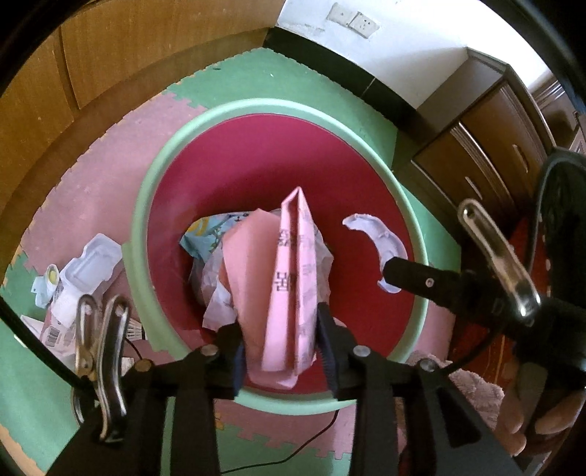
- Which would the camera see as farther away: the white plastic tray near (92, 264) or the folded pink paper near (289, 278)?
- Probably the white plastic tray.
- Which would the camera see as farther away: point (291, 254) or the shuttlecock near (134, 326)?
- Probably the shuttlecock near (134, 326).
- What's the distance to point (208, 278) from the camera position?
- Roughly 23.9 centimetres.
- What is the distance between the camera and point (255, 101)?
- It's roughly 15.9 centimetres from the lens.
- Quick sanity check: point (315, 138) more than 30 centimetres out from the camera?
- No
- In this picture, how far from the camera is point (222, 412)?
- Estimated at 29.7 centimetres.
